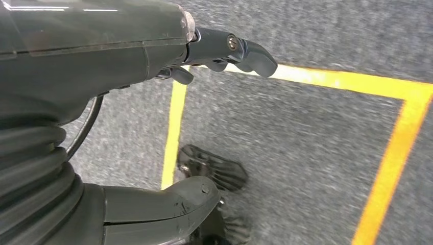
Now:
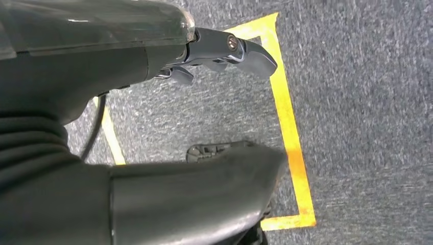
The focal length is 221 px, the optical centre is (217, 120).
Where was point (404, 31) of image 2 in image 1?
out of view
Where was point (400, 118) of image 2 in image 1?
out of view
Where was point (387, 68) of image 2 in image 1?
out of view
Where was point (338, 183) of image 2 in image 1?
out of view
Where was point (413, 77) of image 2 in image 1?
out of view
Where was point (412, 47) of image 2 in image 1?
out of view
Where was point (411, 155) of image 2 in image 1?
out of view
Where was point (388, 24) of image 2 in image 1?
out of view
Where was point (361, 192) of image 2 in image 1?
out of view
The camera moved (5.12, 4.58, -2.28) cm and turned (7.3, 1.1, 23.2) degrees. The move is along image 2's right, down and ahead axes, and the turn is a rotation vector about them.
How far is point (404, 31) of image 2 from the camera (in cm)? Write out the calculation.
Match in image 1: out of view, so can't triangulate
Depth by eye: about 21.4 cm
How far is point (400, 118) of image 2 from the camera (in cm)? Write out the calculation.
Match in image 1: out of view, so can't triangulate
Depth by eye: about 23.4 cm
